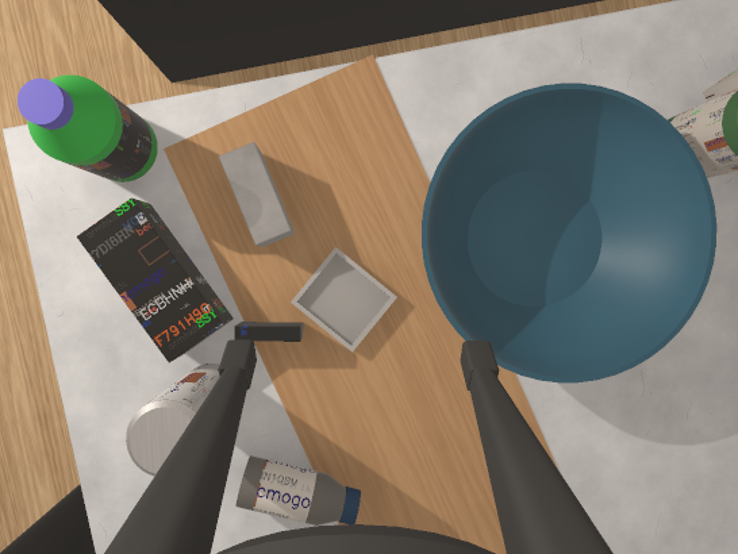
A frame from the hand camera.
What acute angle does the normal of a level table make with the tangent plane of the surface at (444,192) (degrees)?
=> 32
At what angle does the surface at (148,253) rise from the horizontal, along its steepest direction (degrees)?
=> 0
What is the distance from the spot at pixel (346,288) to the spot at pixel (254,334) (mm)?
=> 93
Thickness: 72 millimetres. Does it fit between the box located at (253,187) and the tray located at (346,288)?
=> no
